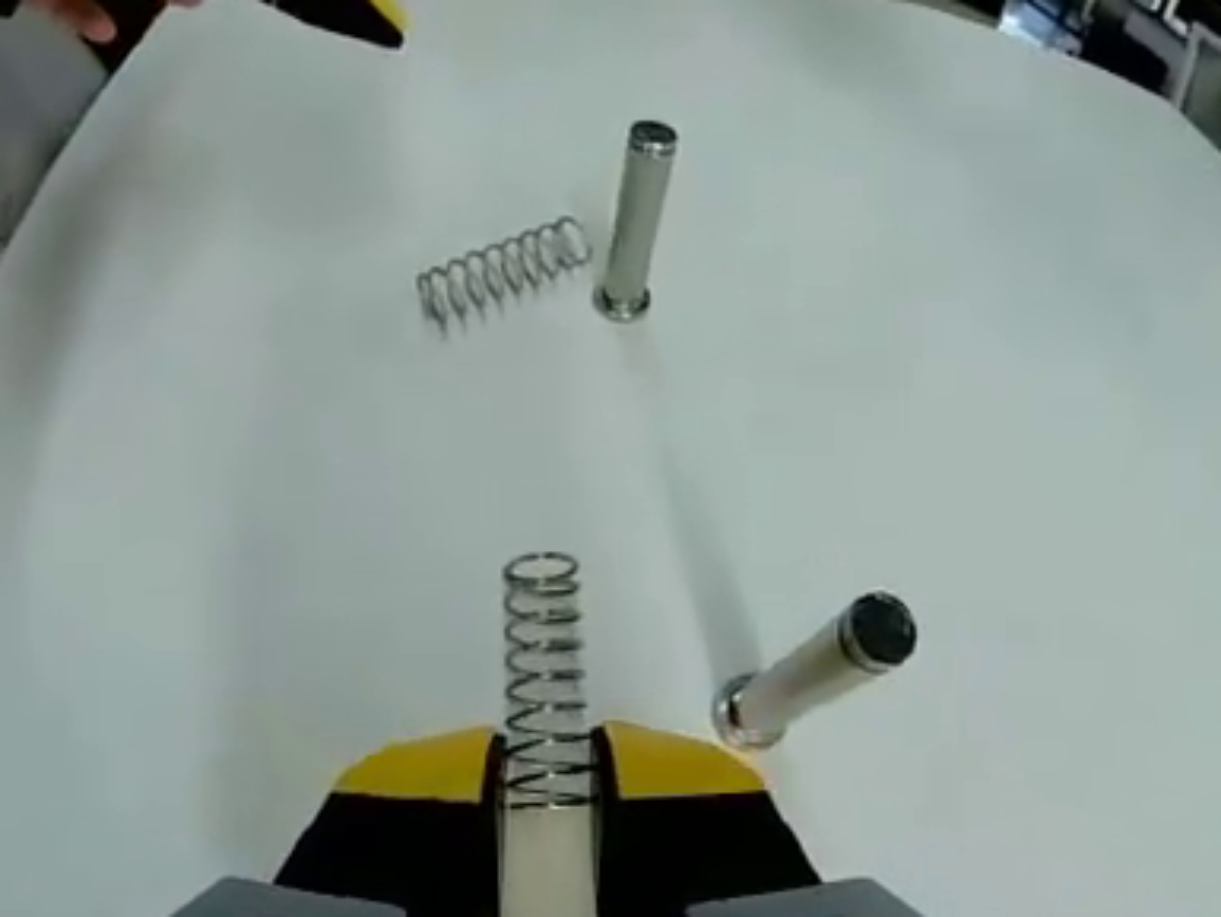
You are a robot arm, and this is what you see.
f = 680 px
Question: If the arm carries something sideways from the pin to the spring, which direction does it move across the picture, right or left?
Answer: left

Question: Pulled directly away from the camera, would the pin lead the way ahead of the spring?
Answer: no

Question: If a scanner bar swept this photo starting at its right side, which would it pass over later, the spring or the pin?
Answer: the spring

